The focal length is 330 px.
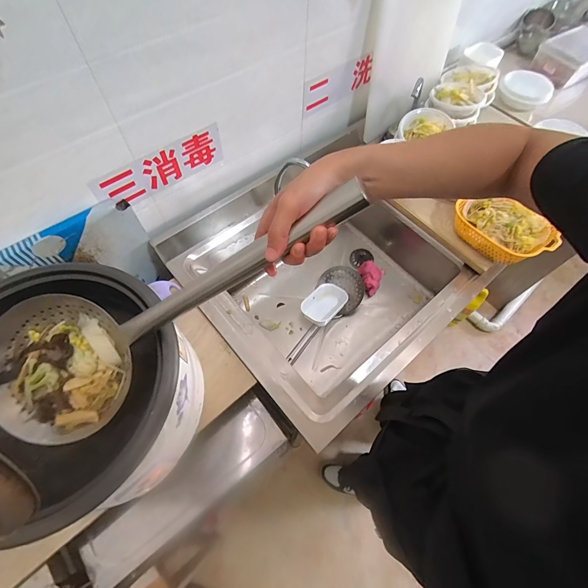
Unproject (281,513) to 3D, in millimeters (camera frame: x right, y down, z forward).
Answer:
(-45, 812, 1226)

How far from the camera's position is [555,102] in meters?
1.077

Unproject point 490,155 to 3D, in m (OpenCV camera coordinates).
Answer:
(0.194, -0.137, 0.328)

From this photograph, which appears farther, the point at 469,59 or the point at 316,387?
the point at 469,59

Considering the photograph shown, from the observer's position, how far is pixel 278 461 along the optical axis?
129.0 centimetres

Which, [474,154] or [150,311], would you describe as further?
[150,311]

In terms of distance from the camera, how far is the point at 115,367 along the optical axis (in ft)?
1.693

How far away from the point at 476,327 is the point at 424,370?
0.309 m

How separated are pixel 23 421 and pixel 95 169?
0.440 meters

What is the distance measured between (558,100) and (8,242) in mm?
1534

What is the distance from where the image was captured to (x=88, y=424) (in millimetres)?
497

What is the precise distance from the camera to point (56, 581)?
565mm

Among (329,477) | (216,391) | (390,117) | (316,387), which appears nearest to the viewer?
(216,391)

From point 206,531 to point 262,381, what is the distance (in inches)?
32.93

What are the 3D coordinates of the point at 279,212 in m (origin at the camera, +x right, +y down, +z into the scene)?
(-0.014, -0.078, 0.318)

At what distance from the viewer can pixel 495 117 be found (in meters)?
1.013

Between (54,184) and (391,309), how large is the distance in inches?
33.13

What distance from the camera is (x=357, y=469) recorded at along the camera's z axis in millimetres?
1180

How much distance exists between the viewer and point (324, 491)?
1252mm

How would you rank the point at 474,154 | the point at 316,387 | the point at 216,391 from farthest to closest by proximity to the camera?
1. the point at 316,387
2. the point at 216,391
3. the point at 474,154

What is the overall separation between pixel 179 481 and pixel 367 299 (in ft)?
2.205

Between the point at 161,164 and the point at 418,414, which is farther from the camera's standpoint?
the point at 161,164

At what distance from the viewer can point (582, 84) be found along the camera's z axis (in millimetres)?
1037
